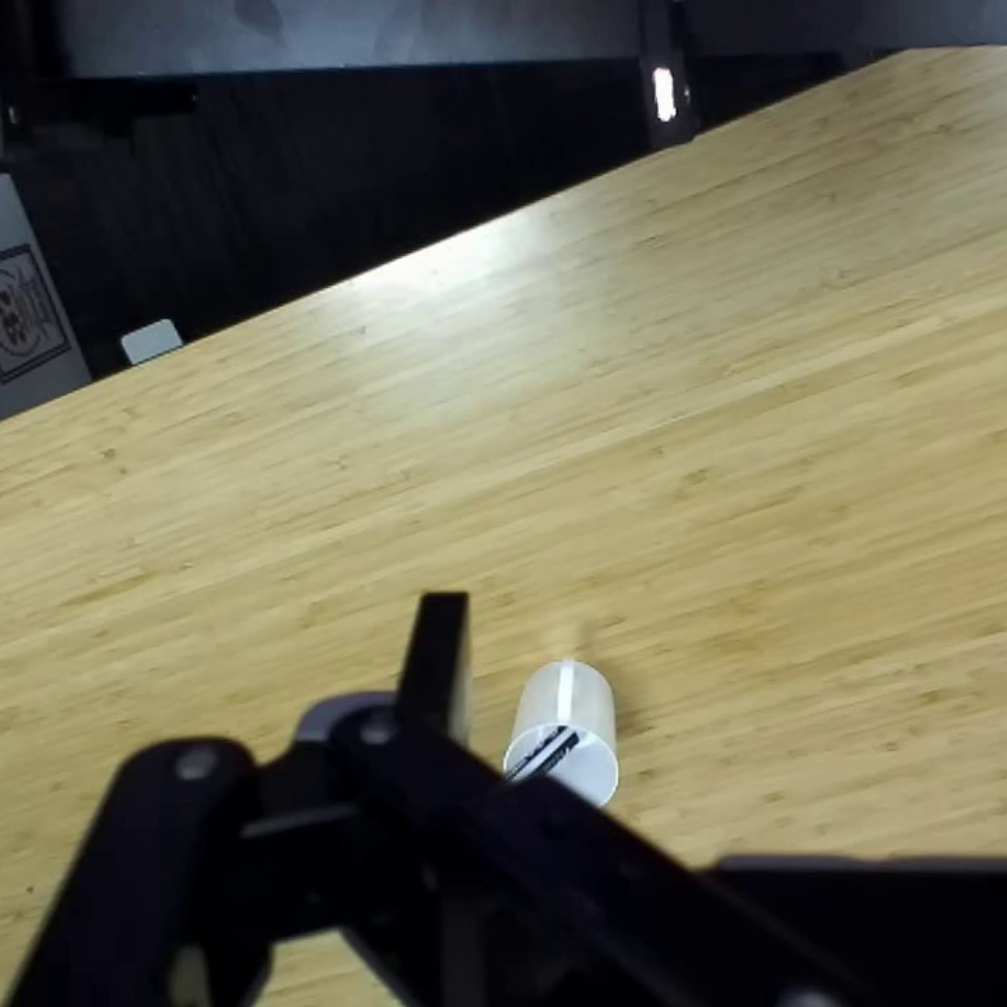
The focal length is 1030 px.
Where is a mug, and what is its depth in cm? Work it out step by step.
Pixel: (592, 704)
Edges: (516, 710), (616, 742)
Apparent size = sqrt((616 - 516)^2 + (742 - 710)^2) = 105 px
Real size: about 6.7 cm
Distance from the camera = focal length * real size / apparent size = 1030 * 6.7 / 105 = 65.7 cm
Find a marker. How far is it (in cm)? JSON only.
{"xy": [550, 751], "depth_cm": 64.6}
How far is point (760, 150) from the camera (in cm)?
58.0
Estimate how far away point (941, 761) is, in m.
0.737
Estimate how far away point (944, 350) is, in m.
0.619
